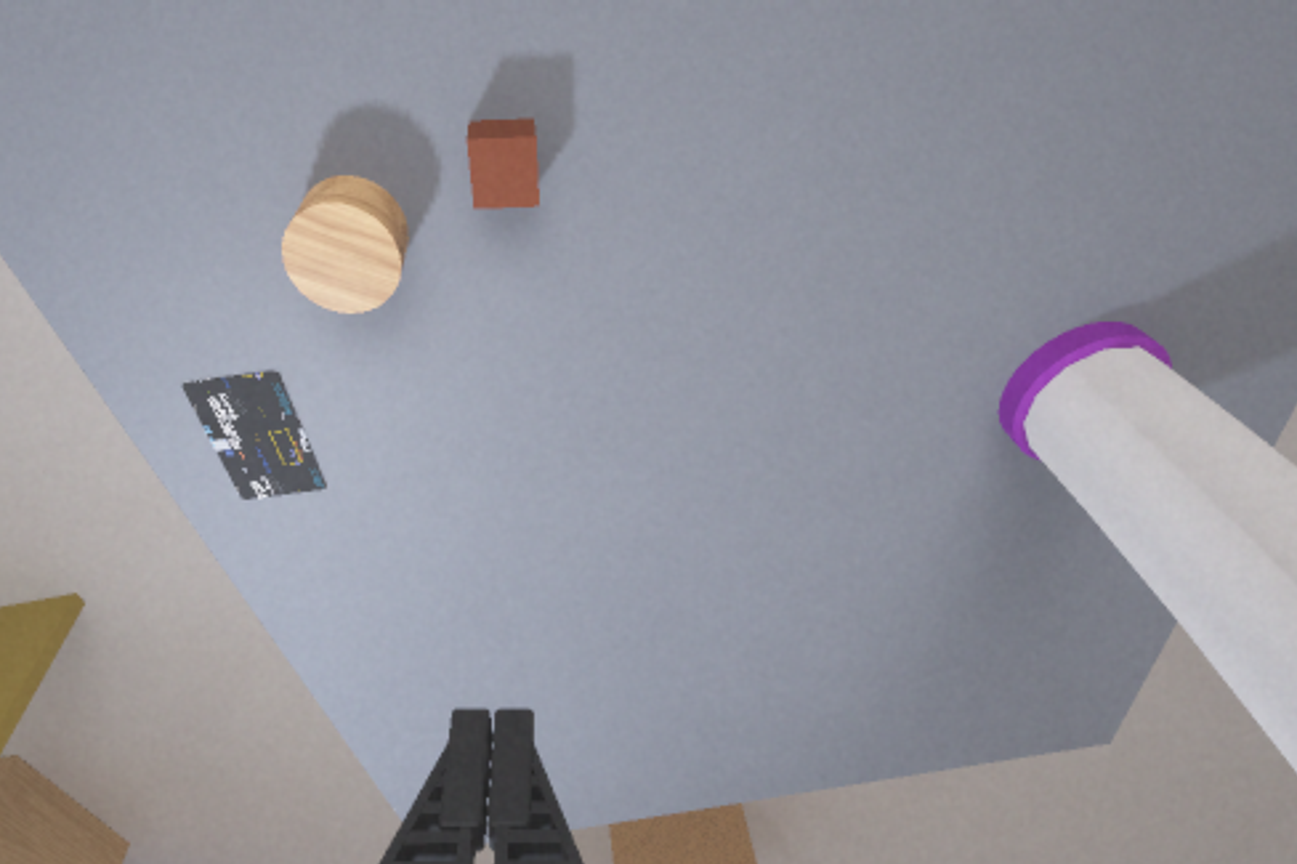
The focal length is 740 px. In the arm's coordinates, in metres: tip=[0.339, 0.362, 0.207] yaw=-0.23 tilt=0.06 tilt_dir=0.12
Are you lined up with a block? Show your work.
Block: pixel (503, 163)
Going straight down, the gripper lands at: (498, 204)
Offset right in the picture: about 0.003 m
Offset up in the picture: about 0.017 m
Picture right, in the arm's axes = (cos(yaw), sin(yaw)) = (cos(-0.23), sin(-0.23)) = (0.974, -0.228)
Picture up, in the arm's axes = (-sin(yaw), cos(yaw)) = (0.228, 0.974)
Move = offset right * picture right + offset up * picture up = 0.003 * (0.974, -0.228) + 0.017 * (0.228, 0.974) = (0.007, 0.016) m
New position = tip + move = (0.339, 0.362) + (0.007, 0.016) = (0.346, 0.378) m
Distance to move = sqrt(0.007^2 + 0.016^2) = 0.017 m
Lined up (within 0.02 m)? 0.017 < 0.02, so yes
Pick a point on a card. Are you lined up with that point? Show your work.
Card: pixel (256, 434)
Going straight down, the gripper lands at: (498, 204)
Offset right in the picture: about -0.146 m
Offset up in the picture: about -0.142 m
Picture right, in the arm's axes = (cos(yaw), sin(yaw)) = (cos(-0.23), sin(-0.23)) = (0.974, -0.228)
Picture up, in the arm's axes = (-sin(yaw), cos(yaw)) = (0.228, 0.974)
Move = offset right * picture right + offset up * picture up = -0.146 * (0.974, -0.228) + (-0.142) * (0.228, 0.974) = (-0.175, -0.105) m
New position = tip + move = (0.339, 0.362) + (-0.175, -0.105) = (0.164, 0.257) m
Distance to move = sqrt((-0.175)^2 + (-0.105)^2) = 0.204 m
Lined up (within 0.02 m)? 0.204 >= 0.02, so no
